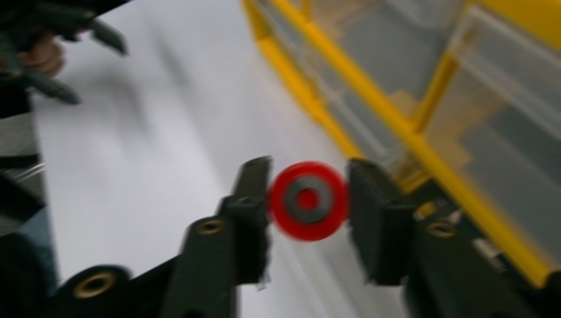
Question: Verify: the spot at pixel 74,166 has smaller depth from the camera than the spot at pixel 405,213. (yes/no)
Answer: No.

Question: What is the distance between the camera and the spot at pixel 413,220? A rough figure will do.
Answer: It's roughly 0.07 metres from the lens.

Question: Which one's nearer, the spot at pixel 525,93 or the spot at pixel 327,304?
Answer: That's the spot at pixel 525,93.

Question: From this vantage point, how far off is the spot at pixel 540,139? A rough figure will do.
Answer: Somewhere near 0.10 metres.

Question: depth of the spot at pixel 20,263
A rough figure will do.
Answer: Depth: 0.39 metres.

